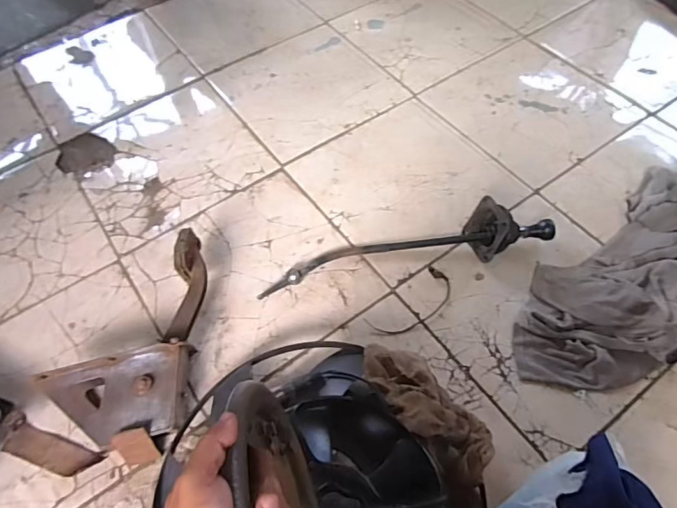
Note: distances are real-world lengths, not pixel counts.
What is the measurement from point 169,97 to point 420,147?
2.116ft

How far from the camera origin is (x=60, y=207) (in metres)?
1.03

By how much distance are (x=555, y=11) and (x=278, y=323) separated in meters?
1.15

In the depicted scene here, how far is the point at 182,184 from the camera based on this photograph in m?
1.06

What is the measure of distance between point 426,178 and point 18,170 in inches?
36.79

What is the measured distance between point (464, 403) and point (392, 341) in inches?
6.24

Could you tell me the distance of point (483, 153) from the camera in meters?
1.07

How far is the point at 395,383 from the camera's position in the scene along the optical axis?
735 millimetres

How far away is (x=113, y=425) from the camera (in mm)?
721

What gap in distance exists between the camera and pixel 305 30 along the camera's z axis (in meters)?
1.30

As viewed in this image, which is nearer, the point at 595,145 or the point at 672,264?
the point at 672,264

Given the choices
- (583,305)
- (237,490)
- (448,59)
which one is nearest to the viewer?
(237,490)

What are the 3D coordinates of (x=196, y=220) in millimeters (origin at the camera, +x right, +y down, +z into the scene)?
(-301, -71, 1004)

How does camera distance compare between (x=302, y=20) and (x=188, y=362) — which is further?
(x=302, y=20)

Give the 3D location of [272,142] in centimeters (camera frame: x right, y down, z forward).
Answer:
(-15.4, -26.2, 111.1)

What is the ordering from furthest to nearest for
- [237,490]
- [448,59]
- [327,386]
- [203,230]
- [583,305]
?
[448,59] > [203,230] > [583,305] > [327,386] > [237,490]

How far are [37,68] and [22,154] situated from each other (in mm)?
284

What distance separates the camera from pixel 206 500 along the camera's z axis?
31.0 centimetres

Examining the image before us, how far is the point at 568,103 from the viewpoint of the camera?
45.26 inches

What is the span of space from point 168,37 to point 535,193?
1035 mm

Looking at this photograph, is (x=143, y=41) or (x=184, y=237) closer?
(x=184, y=237)

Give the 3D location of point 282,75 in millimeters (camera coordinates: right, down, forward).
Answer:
(-144, -460, 1220)

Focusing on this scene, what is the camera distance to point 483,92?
1.18m
